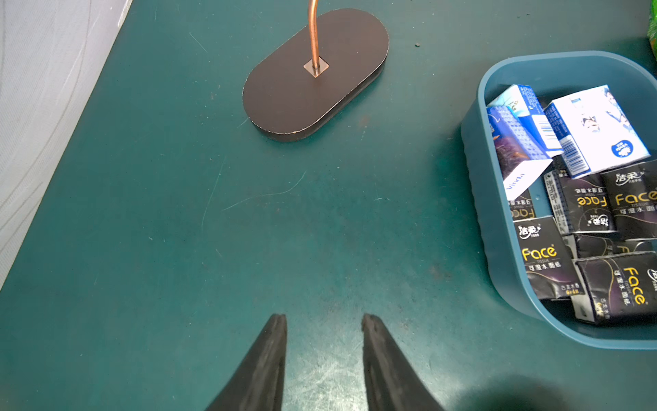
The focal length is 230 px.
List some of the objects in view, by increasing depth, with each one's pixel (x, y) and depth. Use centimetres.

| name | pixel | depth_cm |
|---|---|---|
| black tissue pack | [551, 273] | 19.1 |
| white blue box | [522, 161] | 19.2 |
| black tissue pack | [580, 205] | 22.1 |
| black tissue pack | [522, 208] | 22.8 |
| white blue box | [522, 100] | 22.9 |
| blue plastic bin | [551, 76] | 24.0 |
| green object | [166, 233] | 27.3 |
| brown metal stand | [294, 91] | 29.2 |

